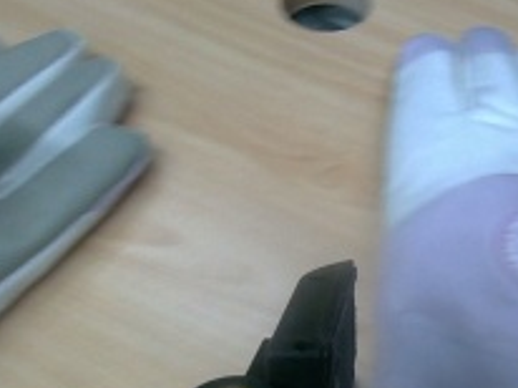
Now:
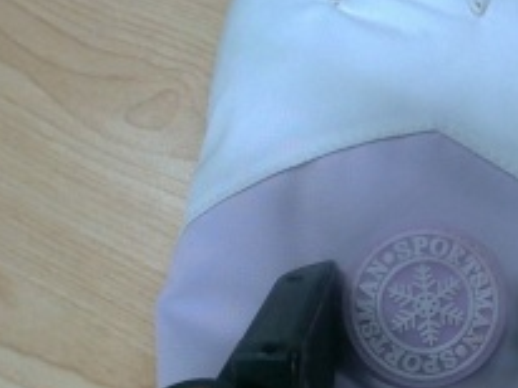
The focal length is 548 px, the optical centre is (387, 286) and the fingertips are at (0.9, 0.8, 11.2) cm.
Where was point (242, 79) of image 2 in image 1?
[418, 149]
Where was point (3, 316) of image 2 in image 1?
[257, 292]
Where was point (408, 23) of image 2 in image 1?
[507, 124]
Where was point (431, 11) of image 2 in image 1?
out of view
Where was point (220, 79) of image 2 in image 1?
[397, 151]
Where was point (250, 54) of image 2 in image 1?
[421, 136]
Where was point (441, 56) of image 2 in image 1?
out of view
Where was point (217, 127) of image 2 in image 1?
[404, 174]
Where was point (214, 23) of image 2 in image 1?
[360, 126]
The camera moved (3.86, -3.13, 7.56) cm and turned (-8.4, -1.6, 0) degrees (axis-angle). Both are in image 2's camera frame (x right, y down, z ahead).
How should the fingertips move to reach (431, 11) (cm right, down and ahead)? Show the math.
Match in image 1: out of view, so can't triangulate
Depth by eye ≈ 10.7 cm
Right of the camera = (x - centre x) * depth / focal length = (431 - 387) * 10.7 / 548 = 0.9 cm
Down from the camera = (y - centre y) * depth / focal length = (11 - 286) * 10.7 / 548 = -5.4 cm
Offset = (right, down, depth) - fingertips = (0.9, -5.4, 10.7) - (0.9, 0.8, 11.2) = (0.0, -6.2, -0.5) cm
Would the fingertips close on that exact spot? no
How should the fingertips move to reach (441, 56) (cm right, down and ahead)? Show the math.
Match in image 1: out of view, so can't triangulate
Depth by eye ≈ 10.3 cm
Right of the camera = (x - centre x) * depth / focal length = (441 - 387) * 10.3 / 548 = 1.0 cm
Down from the camera = (y - centre y) * depth / focal length = (56 - 286) * 10.3 / 548 = -4.3 cm
Offset = (right, down, depth) - fingertips = (1.0, -4.3, 10.3) - (0.9, 0.8, 11.2) = (0.1, -5.1, -0.9) cm
Would the fingertips close on that exact spot? no
